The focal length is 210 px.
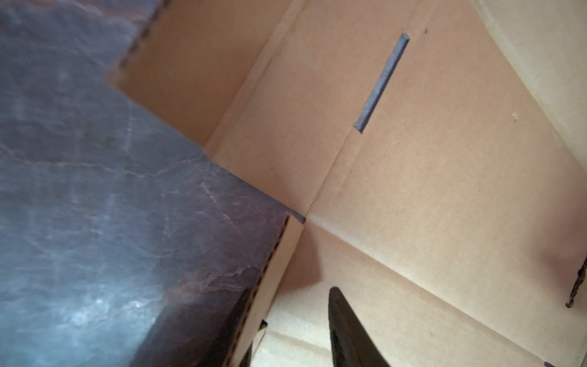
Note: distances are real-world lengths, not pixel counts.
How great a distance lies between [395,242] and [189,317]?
0.111m

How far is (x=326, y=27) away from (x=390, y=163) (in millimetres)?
72

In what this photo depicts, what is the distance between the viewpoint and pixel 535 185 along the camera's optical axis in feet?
0.504

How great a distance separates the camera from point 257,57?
9.0 centimetres

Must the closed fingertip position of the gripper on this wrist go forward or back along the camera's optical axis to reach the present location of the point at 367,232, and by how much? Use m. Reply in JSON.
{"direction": "forward", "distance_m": 0.019}

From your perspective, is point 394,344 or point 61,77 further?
point 394,344

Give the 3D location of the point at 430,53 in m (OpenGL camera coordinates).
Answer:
(0.079, 0.068, -0.117)

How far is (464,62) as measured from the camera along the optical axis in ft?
0.412

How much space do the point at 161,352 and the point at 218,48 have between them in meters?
0.124

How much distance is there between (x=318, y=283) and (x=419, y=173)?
0.082 meters

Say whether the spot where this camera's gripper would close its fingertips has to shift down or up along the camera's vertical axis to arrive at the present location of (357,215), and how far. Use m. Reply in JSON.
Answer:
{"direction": "up", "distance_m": 0.033}

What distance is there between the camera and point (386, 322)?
0.400 feet

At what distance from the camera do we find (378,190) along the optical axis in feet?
0.372

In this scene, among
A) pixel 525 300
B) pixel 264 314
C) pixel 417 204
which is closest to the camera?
pixel 264 314

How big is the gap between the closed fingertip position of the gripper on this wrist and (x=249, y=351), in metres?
0.025

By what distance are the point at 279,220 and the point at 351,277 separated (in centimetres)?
5.1

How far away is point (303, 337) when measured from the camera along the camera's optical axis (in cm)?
10.7

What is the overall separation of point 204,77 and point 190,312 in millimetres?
95

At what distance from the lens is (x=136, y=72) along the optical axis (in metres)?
0.079

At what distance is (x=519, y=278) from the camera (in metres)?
0.154

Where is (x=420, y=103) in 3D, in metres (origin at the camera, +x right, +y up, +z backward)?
(0.074, 0.042, -0.117)

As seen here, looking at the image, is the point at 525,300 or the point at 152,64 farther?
the point at 525,300

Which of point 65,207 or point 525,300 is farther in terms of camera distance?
point 525,300

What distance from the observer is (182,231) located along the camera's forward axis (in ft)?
0.289

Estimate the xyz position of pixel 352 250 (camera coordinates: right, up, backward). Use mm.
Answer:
(33, -35, -112)

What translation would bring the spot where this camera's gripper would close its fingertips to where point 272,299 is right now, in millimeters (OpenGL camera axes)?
(-9, -3, -6)

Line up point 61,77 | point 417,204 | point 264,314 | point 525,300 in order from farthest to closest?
1. point 525,300
2. point 417,204
3. point 264,314
4. point 61,77
